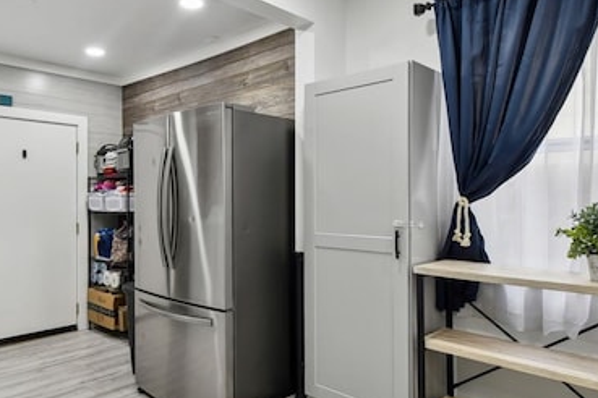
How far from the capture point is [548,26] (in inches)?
99.8

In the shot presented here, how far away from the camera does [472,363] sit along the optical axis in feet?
9.10

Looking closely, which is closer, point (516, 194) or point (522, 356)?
point (522, 356)

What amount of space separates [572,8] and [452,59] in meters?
0.57

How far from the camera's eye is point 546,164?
8.50 ft

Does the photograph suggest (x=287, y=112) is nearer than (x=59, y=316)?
Yes

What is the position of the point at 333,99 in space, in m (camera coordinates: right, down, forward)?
(0.18, -0.56, 2.78)

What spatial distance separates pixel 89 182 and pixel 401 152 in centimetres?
373

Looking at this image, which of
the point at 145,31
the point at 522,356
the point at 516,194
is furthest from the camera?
the point at 145,31

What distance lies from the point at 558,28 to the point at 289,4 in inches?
58.0

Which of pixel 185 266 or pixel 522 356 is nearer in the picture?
pixel 522 356

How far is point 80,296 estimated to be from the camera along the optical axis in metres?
4.77

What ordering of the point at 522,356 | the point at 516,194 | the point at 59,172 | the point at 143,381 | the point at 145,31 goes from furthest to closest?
the point at 59,172
the point at 145,31
the point at 143,381
the point at 516,194
the point at 522,356

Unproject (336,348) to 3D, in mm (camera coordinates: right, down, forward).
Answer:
(207, 876, 2760)

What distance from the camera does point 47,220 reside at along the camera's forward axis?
4.54 metres

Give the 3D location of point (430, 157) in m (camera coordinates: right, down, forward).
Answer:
(0.69, -0.22, 2.65)

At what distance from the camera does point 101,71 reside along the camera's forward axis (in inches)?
200

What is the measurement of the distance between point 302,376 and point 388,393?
615 mm

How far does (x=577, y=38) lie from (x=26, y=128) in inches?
173

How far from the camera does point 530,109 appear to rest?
2541 millimetres

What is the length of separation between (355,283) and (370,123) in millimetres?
884

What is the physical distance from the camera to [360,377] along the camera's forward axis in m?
2.64

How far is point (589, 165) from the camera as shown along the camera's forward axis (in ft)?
8.06
